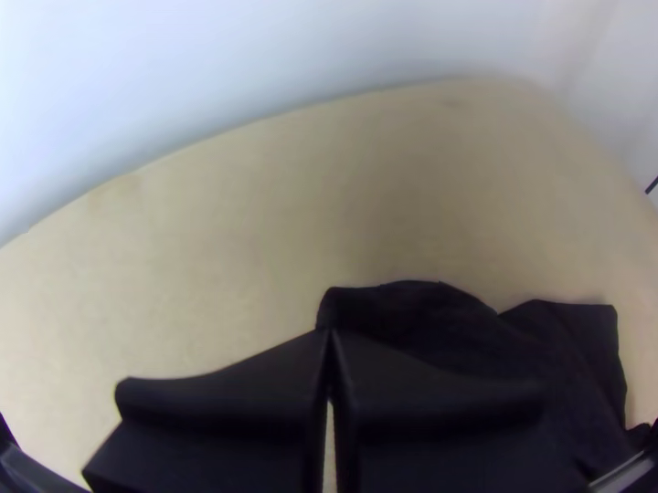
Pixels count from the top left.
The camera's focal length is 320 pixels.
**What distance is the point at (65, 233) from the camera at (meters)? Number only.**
0.157

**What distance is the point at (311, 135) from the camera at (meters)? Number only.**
0.232

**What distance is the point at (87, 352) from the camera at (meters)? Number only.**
0.121

